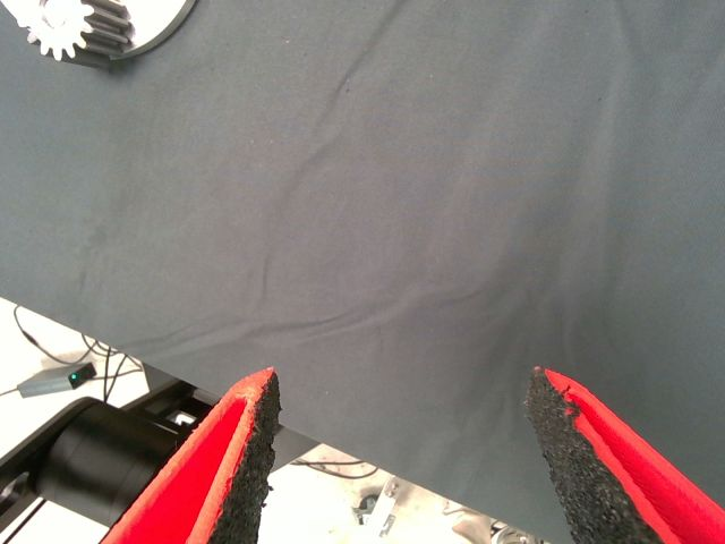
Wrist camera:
Operator: Please tell me the depth of point column 156, row 450 as seen from the camera. Answer in mm.
Robot: 526 mm
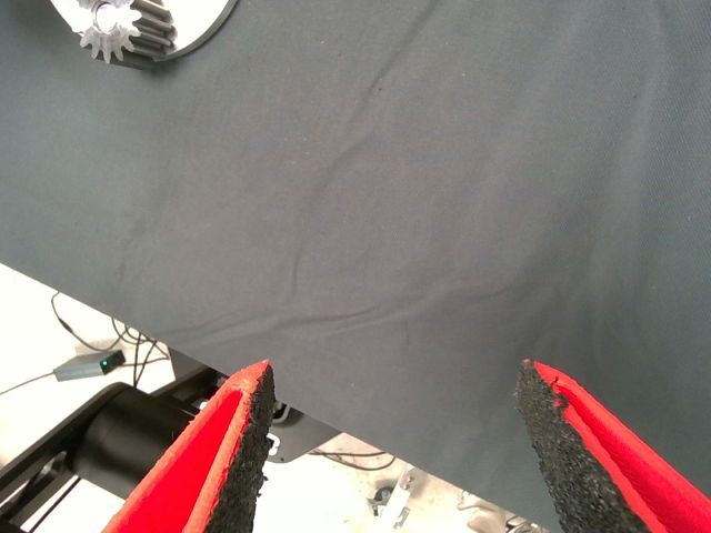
Operator: Please tell me the depth of point column 669, row 492 as seen from the camera. Answer in mm.
Robot: 63 mm
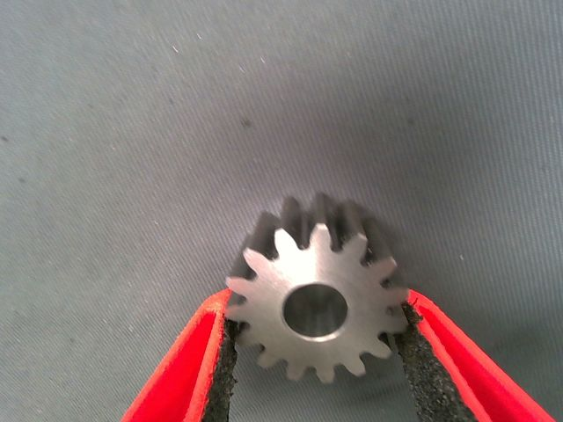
Operator: Please tell me the depth of point column 142, row 22 as seen from the camera. Answer in mm.
Robot: 81 mm
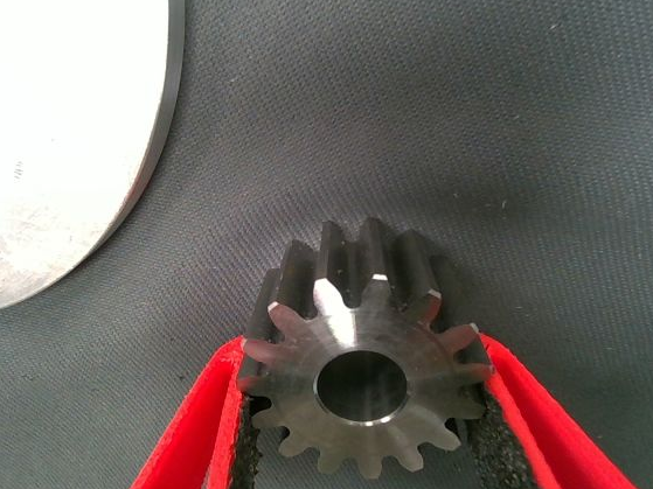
Operator: Please tell me the depth of point column 23, row 376 as seen from the camera. Answer in mm.
Robot: 107 mm
